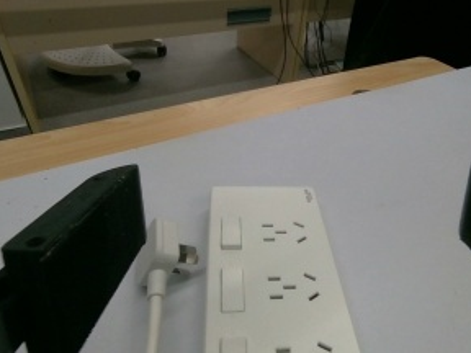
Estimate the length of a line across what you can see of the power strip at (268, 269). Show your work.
True size ~ 8.5 cm
Opposite edges: (206, 269), (336, 269)
Size in pixels = 336 - 206 = 130 px
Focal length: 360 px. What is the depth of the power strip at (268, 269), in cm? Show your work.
Distance = focal length * true size / size in pixels = 360 * 8.5 / 130 = 23.5 cm
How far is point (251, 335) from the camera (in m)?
0.20
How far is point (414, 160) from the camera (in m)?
0.38
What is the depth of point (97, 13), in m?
1.19
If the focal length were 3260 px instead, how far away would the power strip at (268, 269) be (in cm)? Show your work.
Distance = focal length * true size / size in pixels = 3260 * 8.5 / 130 = 213.2 cm
